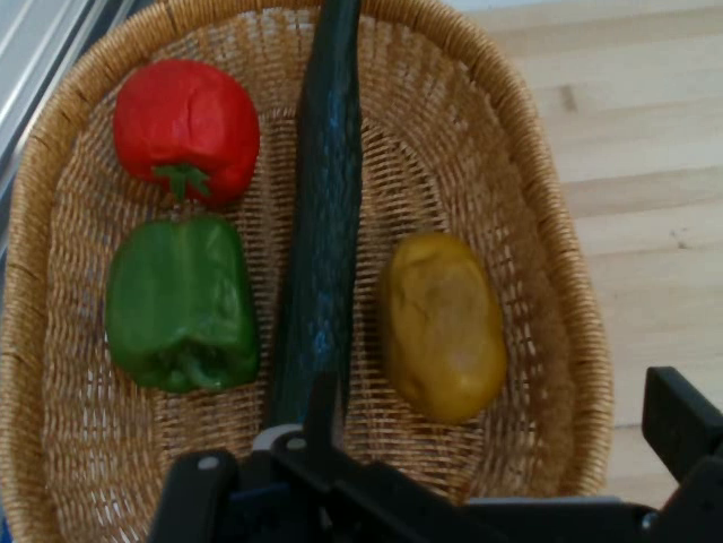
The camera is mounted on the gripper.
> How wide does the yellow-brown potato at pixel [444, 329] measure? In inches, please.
Just about 2.3 in.
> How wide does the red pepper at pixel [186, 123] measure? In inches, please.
Just about 3.1 in.
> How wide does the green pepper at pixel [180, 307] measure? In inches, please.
Just about 2.6 in.
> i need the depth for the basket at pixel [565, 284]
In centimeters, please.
The basket at pixel [565, 284] sits about 30.8 cm away.
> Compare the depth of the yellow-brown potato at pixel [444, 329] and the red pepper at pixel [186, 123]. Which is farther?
The red pepper, it's more distant.
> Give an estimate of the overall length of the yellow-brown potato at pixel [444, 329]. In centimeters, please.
Somewhere around 9.1 cm.
